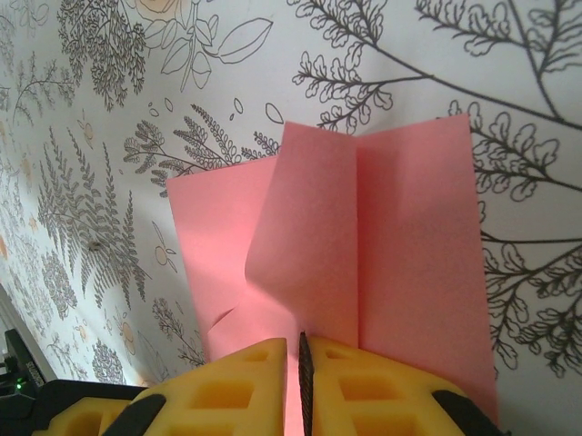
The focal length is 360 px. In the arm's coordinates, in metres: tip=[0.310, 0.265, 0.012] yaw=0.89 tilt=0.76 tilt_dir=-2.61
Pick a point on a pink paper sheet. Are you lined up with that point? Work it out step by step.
Pink paper sheet: pixel (285, 259)
Spot straight below the gripper: (298, 352)
Offset right in the picture ~ -0.001 m
Offset up in the picture ~ 0.026 m
Picture right, in the arm's axes = (cos(yaw), sin(yaw)) = (cos(0.89), sin(0.89)) = (0.629, 0.777)
Picture up, in the arm's axes = (-sin(yaw), cos(yaw)) = (-0.777, 0.629)
Move = offset right * picture right + offset up * picture up = -0.001 * (0.629, 0.777) + 0.026 * (-0.777, 0.629) = (-0.021, 0.016) m
Goal = tip + move = (0.310, 0.265) + (-0.021, 0.016) = (0.289, 0.281) m
Distance to move = sqrt((-0.021)**2 + 0.016**2) = 0.026 m
Lined up (within 0.02 m)? 0.026 >= 0.02, so no
